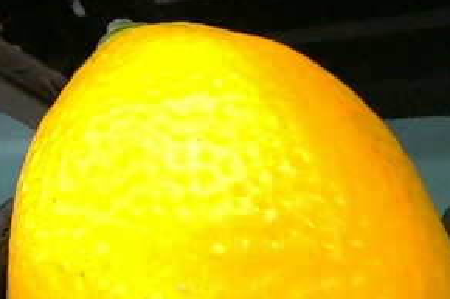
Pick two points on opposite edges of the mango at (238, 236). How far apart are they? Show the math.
Actual span ≈ 5.5 cm
Edges: (11, 236), (447, 236)
Span in the image = 447 - 11 = 436 px
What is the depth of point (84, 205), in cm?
7.1
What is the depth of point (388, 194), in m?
0.073
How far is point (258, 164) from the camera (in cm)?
6.9
